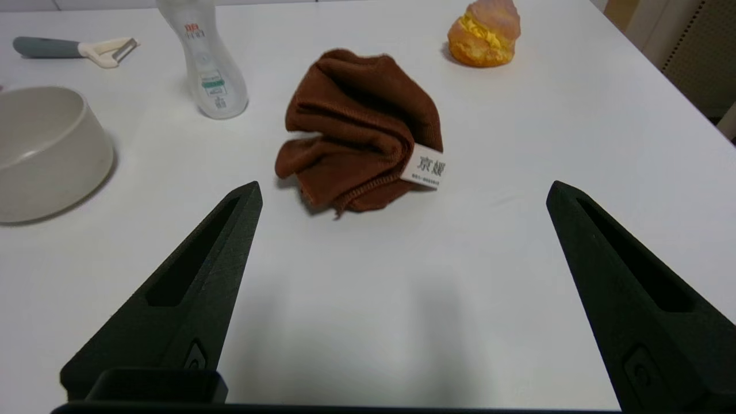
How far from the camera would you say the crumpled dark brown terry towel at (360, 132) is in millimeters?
Around 249 mm

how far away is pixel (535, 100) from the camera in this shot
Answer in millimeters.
Around 372 mm

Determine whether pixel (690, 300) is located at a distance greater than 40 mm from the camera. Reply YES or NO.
YES

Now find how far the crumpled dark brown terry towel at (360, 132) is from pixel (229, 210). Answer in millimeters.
Around 153 mm

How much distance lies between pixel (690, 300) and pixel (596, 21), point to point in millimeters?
Around 538 mm

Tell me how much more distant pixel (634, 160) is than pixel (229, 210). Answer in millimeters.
Around 197 mm

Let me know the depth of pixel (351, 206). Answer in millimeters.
Around 270 mm

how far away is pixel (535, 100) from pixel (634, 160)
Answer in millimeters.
Around 109 mm

